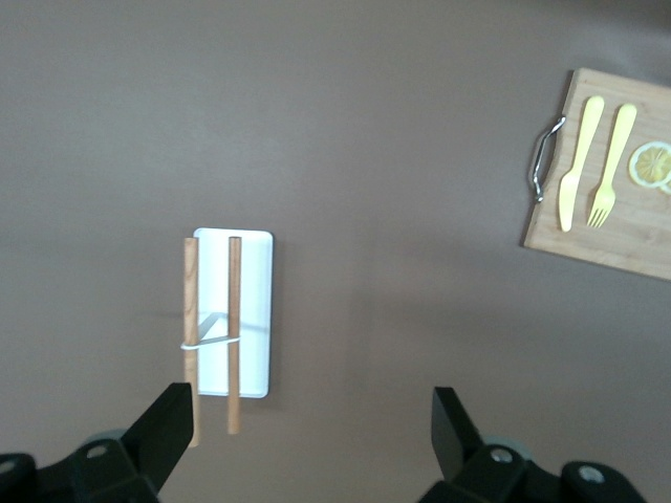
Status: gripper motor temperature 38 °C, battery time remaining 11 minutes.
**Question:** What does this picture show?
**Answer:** It shows a grey surface with a white rectangular object and two wooden sticks, a wooden board holding a pale yellow knife, fork and lemon slice, and black gripper fingers at the bottom edge.

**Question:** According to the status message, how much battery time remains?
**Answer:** The battery has 11 minutes remaining.

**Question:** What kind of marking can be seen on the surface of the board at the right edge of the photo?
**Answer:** It has a light wood-grain pattern.

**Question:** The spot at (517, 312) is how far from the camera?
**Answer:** 22.6 inches.

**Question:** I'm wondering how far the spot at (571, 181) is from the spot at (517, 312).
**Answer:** 7.5 inches.

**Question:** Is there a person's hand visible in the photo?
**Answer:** No, there is no person's hand in view.

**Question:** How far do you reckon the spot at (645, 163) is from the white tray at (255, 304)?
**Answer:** 22.0 inches.

